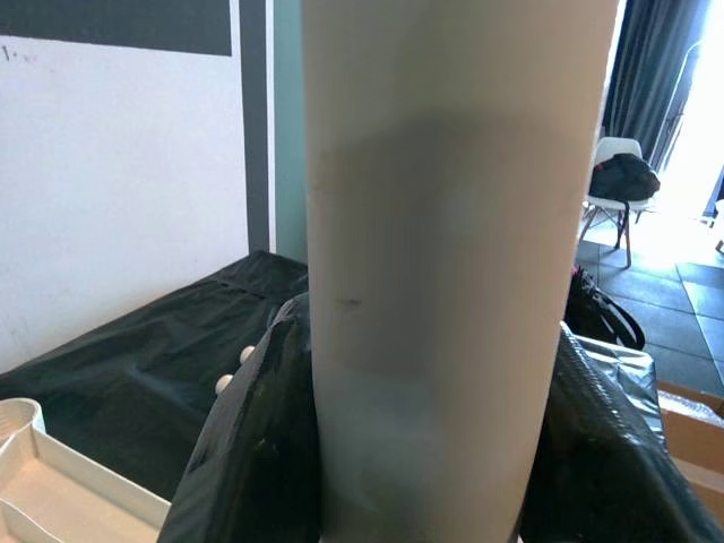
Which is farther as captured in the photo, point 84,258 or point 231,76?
point 231,76

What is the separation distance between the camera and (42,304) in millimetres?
584

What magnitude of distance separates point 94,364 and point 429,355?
0.60m

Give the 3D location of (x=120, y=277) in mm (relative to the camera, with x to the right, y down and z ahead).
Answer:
(-374, 11, 686)

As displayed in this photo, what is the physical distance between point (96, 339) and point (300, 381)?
64.4 centimetres

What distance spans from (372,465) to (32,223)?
2.123 feet

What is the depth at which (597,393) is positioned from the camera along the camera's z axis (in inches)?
2.41

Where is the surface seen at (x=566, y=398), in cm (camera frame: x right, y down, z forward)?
(2.7, 1.7, 6.1)

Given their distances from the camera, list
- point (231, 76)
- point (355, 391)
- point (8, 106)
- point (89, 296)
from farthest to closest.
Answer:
point (231, 76)
point (89, 296)
point (8, 106)
point (355, 391)

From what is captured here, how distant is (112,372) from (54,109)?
0.33 meters

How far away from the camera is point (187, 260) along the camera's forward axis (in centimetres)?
80.6

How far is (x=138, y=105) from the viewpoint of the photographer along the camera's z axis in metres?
0.65

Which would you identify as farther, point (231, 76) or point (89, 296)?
point (231, 76)

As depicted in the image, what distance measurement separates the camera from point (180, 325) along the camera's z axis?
65.2 cm

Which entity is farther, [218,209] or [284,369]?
[218,209]

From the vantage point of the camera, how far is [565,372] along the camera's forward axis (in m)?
0.06

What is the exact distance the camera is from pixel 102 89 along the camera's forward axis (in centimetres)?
59.4

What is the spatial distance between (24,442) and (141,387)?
0.13m

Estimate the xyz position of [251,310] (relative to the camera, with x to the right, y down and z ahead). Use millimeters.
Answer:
(-182, 63, 717)

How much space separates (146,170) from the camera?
0.69 meters

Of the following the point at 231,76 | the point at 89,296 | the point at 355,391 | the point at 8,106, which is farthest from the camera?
the point at 231,76

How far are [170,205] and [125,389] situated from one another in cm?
34.4

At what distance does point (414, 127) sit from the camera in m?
0.06
